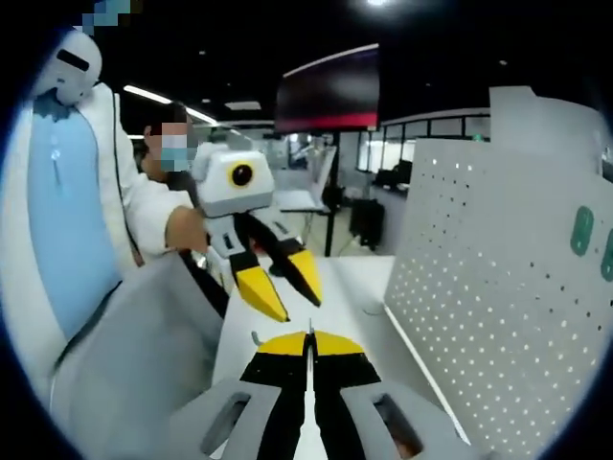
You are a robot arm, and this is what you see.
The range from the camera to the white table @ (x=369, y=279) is 55 centimetres.
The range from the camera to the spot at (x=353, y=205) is 282 centimetres.
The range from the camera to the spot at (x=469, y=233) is 21 centimetres.
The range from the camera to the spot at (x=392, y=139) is 451 centimetres.
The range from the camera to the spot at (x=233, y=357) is 29 centimetres.
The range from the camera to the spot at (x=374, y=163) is 477 centimetres.
